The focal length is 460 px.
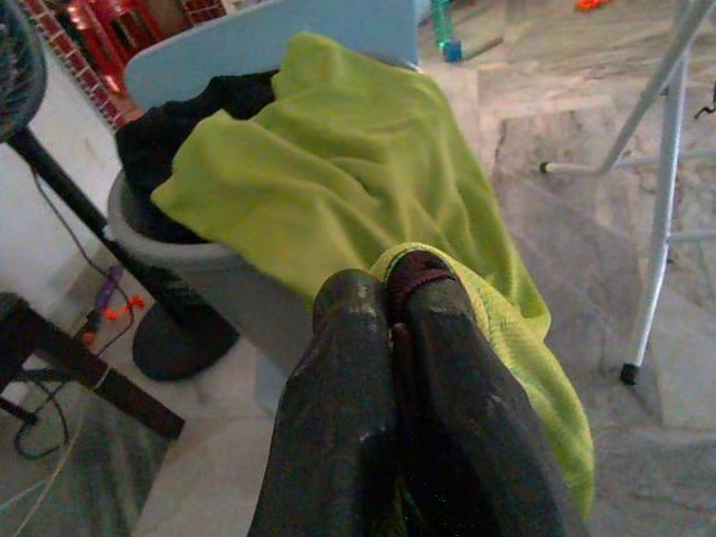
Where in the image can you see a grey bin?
(225, 286)

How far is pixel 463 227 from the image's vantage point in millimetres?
339

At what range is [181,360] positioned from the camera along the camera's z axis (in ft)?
3.232

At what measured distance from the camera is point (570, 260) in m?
0.938

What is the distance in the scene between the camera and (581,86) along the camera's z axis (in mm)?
1336

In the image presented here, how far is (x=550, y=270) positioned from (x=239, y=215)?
784 millimetres

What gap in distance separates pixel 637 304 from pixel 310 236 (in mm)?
782

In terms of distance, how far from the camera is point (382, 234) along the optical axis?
0.945 ft

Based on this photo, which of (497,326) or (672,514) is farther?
(672,514)

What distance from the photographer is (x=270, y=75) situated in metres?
0.517

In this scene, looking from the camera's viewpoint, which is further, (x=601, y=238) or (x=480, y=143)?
(x=480, y=143)

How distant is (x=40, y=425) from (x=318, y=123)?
1041 mm

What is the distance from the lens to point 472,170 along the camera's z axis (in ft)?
1.192

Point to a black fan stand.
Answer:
(185, 340)

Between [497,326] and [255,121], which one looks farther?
[255,121]

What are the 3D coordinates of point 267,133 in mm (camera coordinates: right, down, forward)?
(-70, -100, 339)

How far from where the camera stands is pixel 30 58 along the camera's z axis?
23.65 inches

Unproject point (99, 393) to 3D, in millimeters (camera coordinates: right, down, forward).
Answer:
(-434, 207, 748)

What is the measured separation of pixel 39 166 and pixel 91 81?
72.4 centimetres
